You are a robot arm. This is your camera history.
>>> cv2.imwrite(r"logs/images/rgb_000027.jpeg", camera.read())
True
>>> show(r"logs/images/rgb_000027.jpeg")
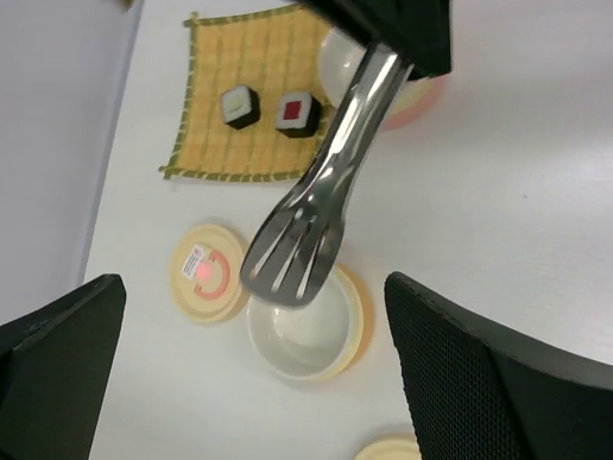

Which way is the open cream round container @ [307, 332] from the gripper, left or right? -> right
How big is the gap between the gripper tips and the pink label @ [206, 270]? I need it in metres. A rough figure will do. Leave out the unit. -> 0.40
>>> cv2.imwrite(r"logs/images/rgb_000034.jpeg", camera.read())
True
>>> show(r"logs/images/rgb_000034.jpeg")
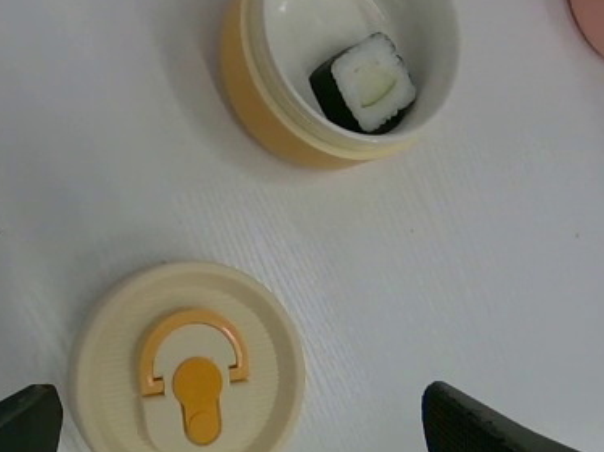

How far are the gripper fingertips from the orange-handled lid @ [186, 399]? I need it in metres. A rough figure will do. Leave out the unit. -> 0.15
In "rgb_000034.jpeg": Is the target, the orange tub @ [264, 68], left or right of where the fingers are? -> right
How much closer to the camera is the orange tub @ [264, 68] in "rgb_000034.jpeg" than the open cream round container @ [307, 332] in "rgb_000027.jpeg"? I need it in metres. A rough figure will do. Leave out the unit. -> 0.20
